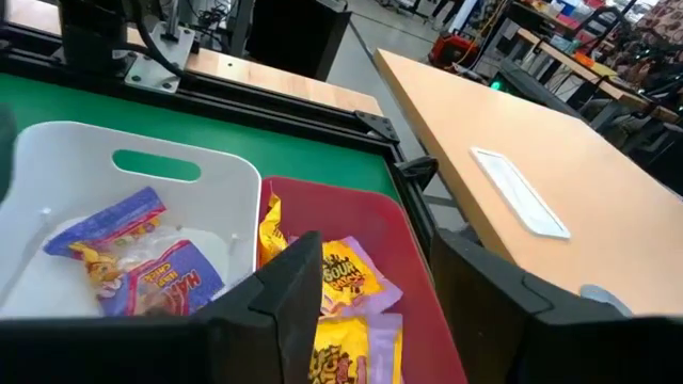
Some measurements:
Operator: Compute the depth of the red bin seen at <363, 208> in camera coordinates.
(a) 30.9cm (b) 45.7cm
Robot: (a)
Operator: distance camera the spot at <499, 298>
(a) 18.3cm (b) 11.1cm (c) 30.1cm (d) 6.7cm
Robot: (d)
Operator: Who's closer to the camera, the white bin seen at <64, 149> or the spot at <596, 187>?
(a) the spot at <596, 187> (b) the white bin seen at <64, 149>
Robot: (b)
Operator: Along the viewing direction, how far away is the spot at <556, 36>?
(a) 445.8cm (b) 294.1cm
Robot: (b)
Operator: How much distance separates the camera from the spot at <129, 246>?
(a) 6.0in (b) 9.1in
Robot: (b)
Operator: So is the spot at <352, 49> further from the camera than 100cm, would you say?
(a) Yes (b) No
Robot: (a)
